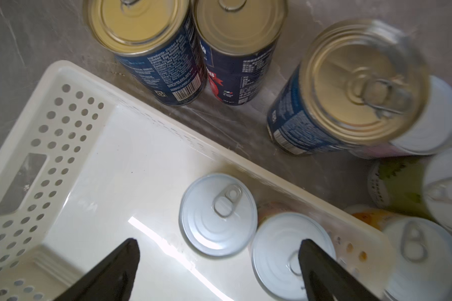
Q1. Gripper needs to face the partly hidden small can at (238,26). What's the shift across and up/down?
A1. right by 0.6 inches and up by 4.3 inches

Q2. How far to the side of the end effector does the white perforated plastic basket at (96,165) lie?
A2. left by 6.6 inches

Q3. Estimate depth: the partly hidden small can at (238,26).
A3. about 5.2 inches

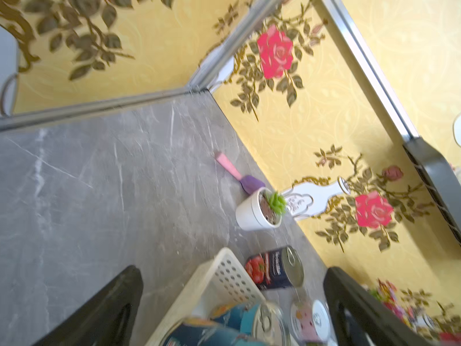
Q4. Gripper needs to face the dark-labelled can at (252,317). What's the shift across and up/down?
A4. right by 1.3 inches and down by 8.4 inches

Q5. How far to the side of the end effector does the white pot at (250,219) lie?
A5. right by 2.0 inches

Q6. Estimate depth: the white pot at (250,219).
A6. about 18.1 inches

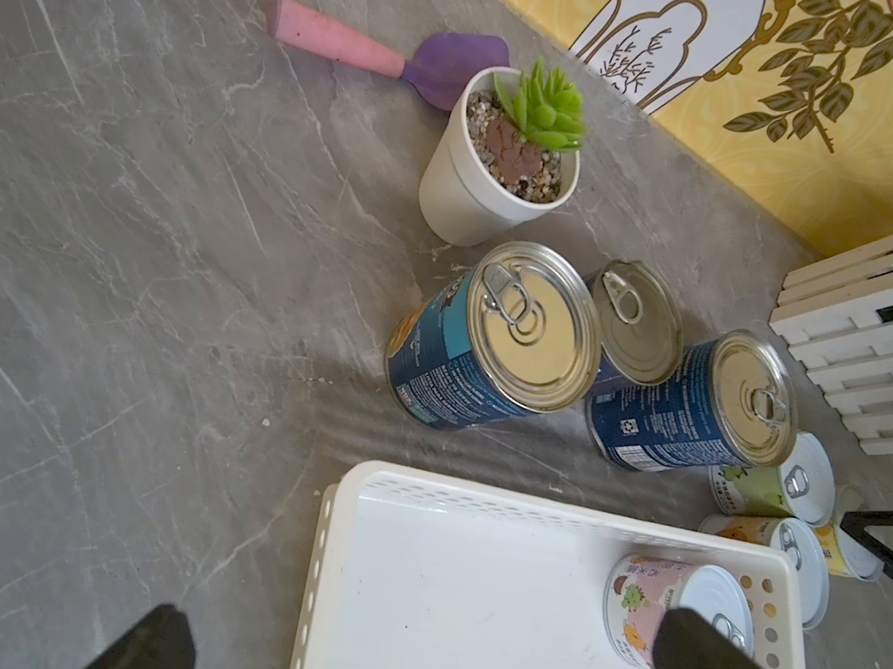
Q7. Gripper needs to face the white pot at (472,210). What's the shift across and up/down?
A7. right by 1.5 inches and up by 0.9 inches

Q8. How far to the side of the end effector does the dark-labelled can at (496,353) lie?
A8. right by 1.6 inches

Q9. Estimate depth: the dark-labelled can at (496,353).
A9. about 9.6 inches

